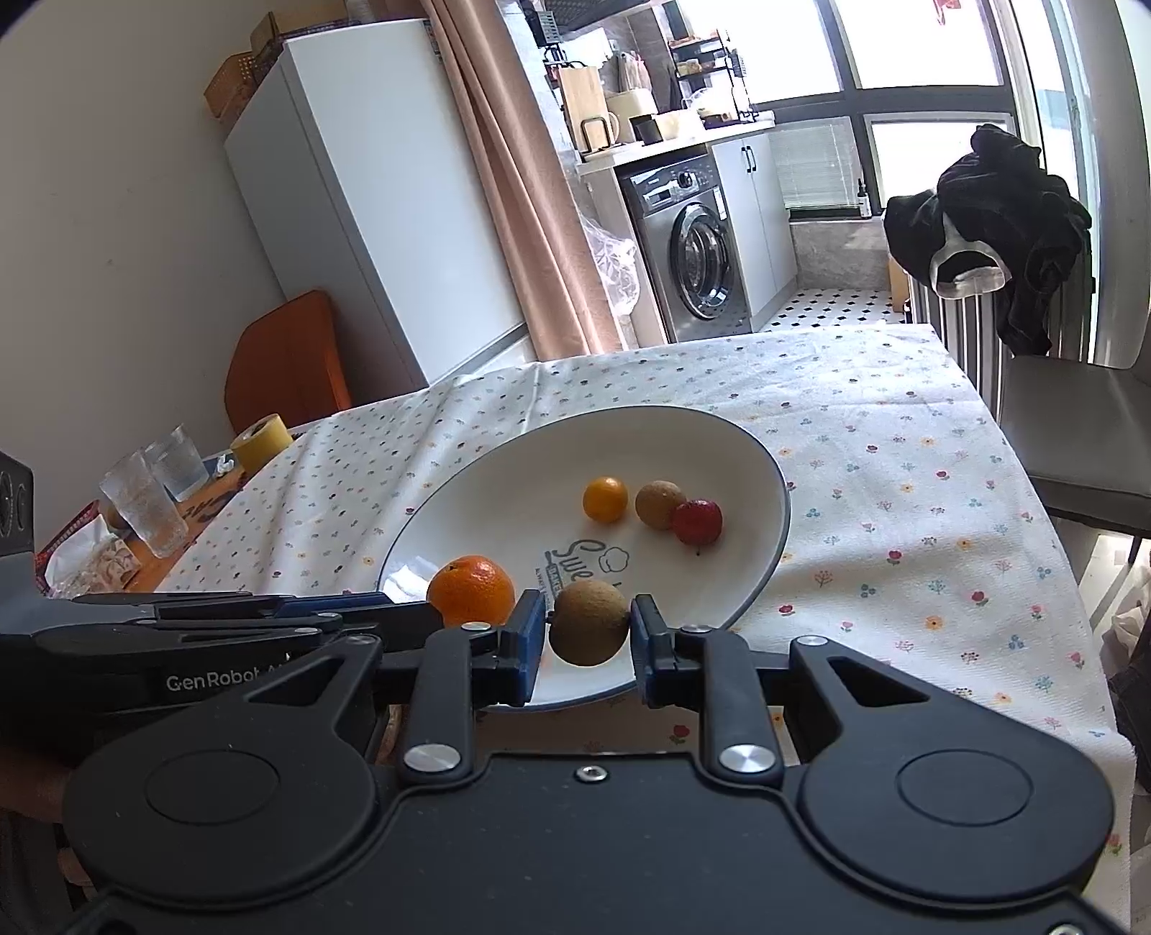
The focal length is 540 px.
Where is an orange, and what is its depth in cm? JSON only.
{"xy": [605, 498], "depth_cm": 29.1}
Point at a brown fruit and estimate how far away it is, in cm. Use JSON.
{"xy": [589, 618], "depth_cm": 12.4}
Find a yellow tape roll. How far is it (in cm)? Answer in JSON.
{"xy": [265, 439], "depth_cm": 58.2}
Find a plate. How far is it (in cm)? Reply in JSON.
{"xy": [513, 508], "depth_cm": 32.3}
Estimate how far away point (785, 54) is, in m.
1.893
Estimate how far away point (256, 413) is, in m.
1.186
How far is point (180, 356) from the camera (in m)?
1.088
